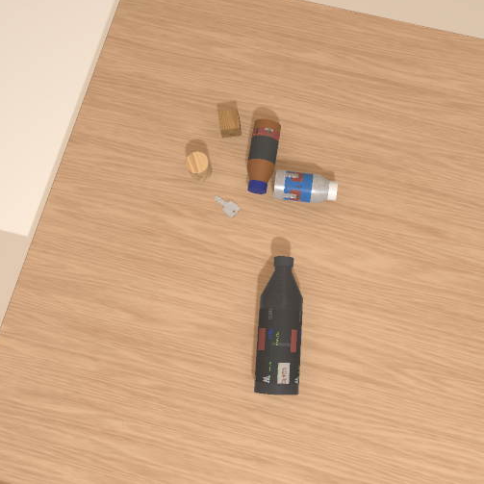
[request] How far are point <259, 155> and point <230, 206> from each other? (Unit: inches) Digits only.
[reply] 3.7
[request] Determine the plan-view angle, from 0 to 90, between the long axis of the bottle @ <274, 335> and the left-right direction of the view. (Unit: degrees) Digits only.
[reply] 86
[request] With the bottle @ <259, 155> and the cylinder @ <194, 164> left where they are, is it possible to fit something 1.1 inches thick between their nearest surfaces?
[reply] Yes
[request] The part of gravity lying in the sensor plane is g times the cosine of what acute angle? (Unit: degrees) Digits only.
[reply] 78
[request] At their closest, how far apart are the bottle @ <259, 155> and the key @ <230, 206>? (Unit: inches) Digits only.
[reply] 1.2
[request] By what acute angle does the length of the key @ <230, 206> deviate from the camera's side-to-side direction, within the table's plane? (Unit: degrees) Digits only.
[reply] 41
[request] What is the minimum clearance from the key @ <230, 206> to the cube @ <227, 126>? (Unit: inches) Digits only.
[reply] 3.9
